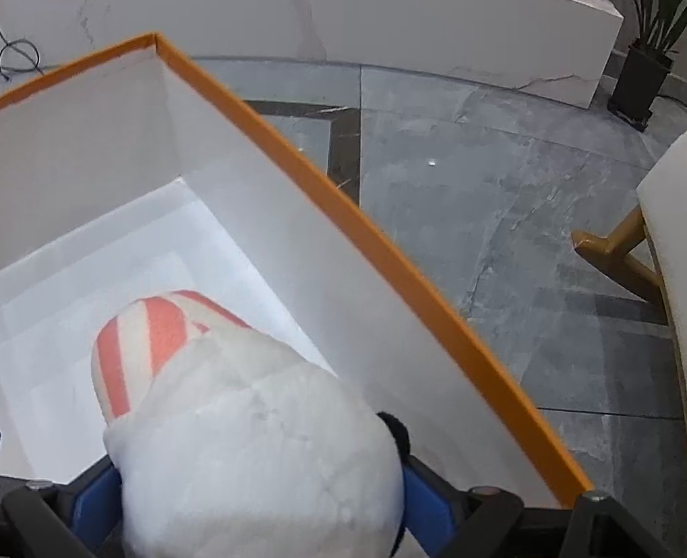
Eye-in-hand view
1. I need the actual distance from point column 580, row 296 to the plush toy @ column 253, row 468, not the on-screen one.
87.3 cm.
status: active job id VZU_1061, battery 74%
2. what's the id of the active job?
the active job id is VZU_1061.
3. Point column 580, row 296 and the plush toy @ column 253, row 468: which one is nearer to the camera?
The plush toy @ column 253, row 468.
4. does the camera sit more than 50 cm from point column 667, row 422
Yes.
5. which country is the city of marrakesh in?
morocco
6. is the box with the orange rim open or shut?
open at the top
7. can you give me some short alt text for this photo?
a gripper holds a soft white toy with a pink-striped part over a white box with an orange rim.
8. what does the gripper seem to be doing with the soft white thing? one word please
moving
